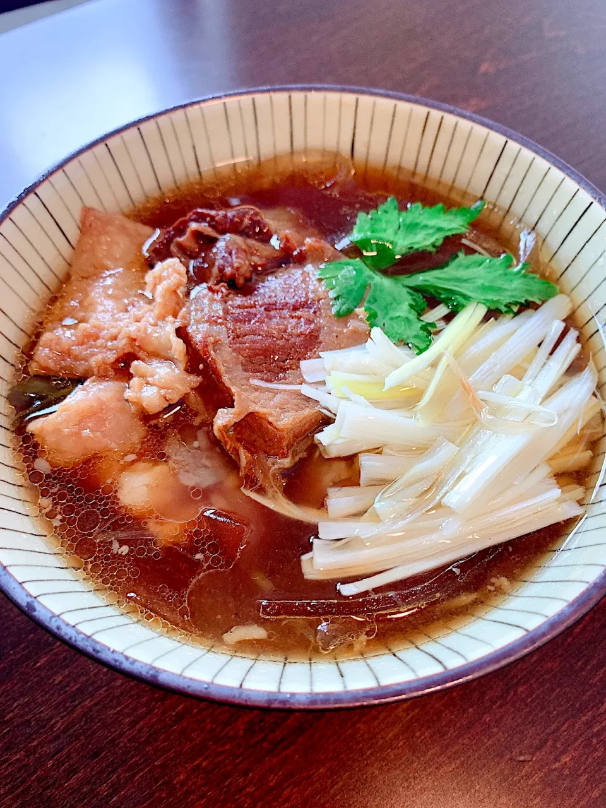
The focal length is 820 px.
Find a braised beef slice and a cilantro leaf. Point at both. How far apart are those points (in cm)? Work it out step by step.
Braised beef slice: pixel (267, 356), depth ~ 21.6 cm
Cilantro leaf: pixel (481, 283), depth ~ 22.4 cm
Gap across the image ~ 6.2 cm
Depth gap = 22.4 - 21.6 = 0.8 cm
Distance = sqrt(gap across the image**2 + depth gap**2) = sqrt(6.2**2 + 0.8**2) = 6.3 cm
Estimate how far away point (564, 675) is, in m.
0.18
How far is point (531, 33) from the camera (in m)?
0.29
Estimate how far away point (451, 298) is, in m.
0.23
